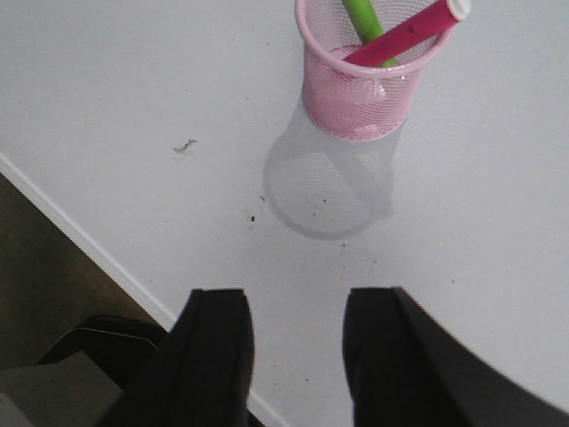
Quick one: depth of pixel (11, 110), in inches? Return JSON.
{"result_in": 14.6}
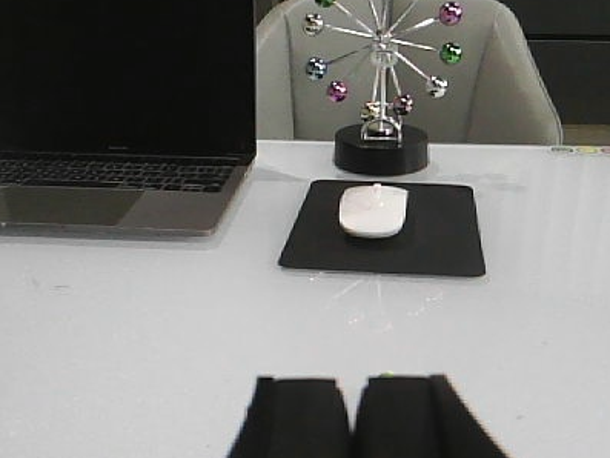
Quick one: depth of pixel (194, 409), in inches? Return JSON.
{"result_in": 17.1}
